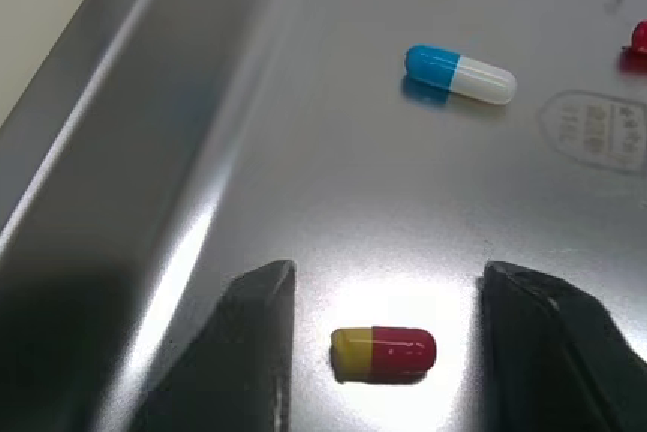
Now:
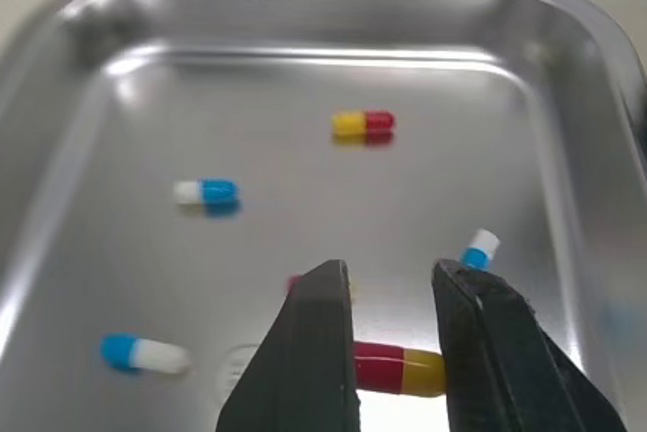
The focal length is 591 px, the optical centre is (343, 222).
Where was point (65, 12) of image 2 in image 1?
out of view
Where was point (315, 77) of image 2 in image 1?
out of view
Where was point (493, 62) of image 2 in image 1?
out of view
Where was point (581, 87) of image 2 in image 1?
out of view
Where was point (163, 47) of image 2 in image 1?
out of view
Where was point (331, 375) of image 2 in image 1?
on the gripper
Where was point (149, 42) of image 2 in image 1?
out of view
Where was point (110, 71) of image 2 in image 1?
out of view
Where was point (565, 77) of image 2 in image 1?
out of view
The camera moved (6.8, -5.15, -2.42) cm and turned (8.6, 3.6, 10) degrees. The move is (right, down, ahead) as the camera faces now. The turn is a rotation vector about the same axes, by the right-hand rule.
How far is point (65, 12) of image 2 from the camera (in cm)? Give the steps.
Same point in image 1: out of view, so can't triangulate
Estimated depth ≈ 22.1 cm
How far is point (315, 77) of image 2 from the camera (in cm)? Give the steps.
Same point in image 1: out of view, so can't triangulate
Estimated depth ≈ 23.0 cm
